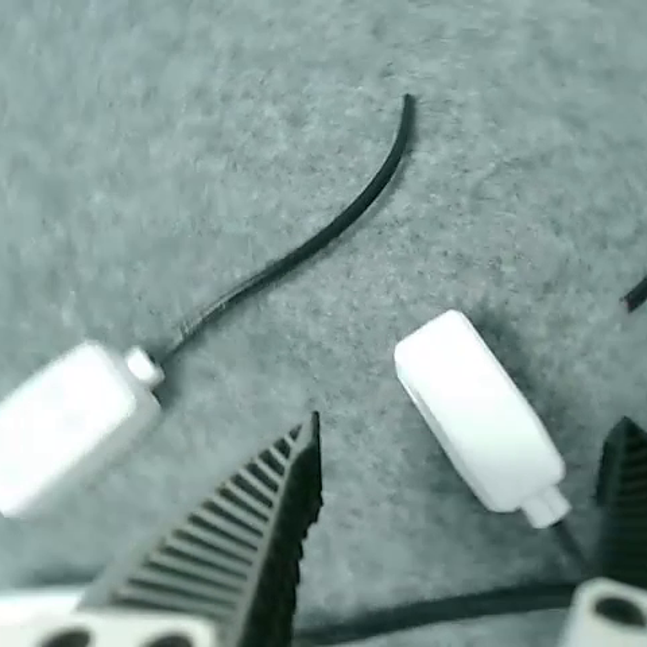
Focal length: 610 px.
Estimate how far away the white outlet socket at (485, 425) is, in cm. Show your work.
Real size ≈ 5.9 cm
Endpoints: (421, 328), (552, 526)
Size in pixels = √((552 − 421)² + (526 − 328)²) = 237 px
Depth = focal length × real size ÷ size in pixels = 610 × 5.9 ÷ 237 = 15.2 cm
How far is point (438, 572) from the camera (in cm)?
16.8
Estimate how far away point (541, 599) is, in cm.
15.9
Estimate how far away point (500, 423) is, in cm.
15.0
